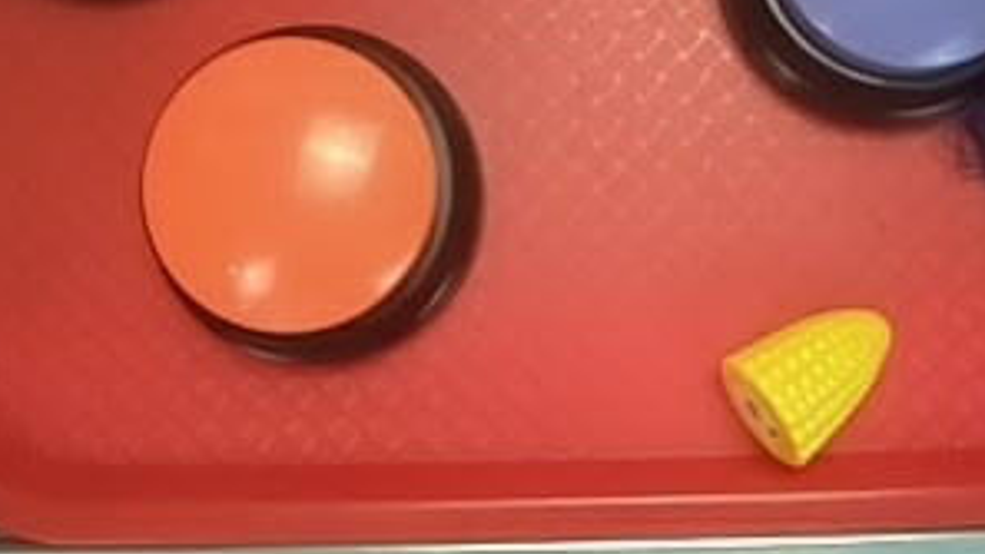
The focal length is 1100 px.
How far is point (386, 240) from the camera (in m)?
0.249
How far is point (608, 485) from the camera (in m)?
0.274
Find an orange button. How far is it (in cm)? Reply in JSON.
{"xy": [293, 194], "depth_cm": 24.9}
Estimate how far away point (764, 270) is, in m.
0.285
